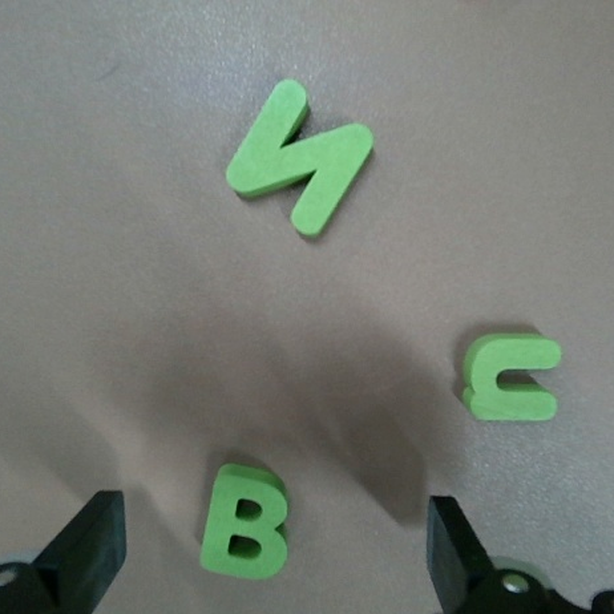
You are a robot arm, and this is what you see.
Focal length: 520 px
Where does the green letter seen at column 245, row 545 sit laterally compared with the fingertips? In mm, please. Roughly 9 millimetres left for the green letter seen at column 245, row 545.
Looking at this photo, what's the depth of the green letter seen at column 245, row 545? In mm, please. 156 millimetres from the camera.
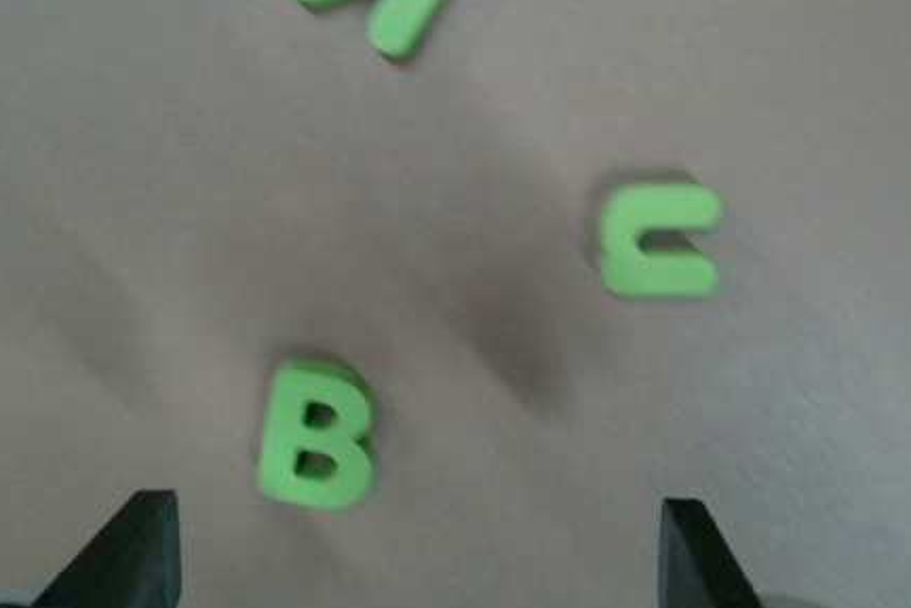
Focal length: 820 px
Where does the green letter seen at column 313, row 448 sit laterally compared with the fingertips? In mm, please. Roughly 26 millimetres left for the green letter seen at column 313, row 448.
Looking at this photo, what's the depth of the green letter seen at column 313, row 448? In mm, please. 185 millimetres from the camera.
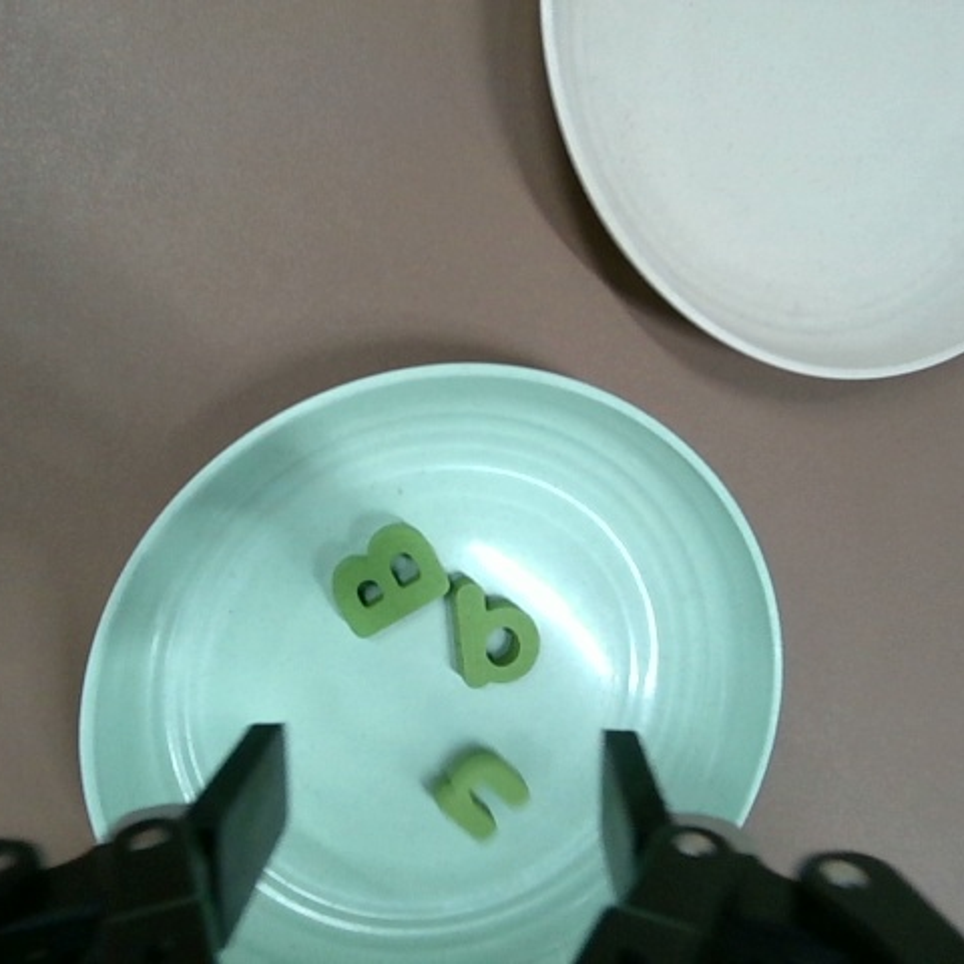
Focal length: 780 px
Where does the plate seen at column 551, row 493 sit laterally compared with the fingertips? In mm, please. Roughly 28 millimetres right for the plate seen at column 551, row 493.
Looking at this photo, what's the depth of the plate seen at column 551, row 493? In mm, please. 230 millimetres from the camera.
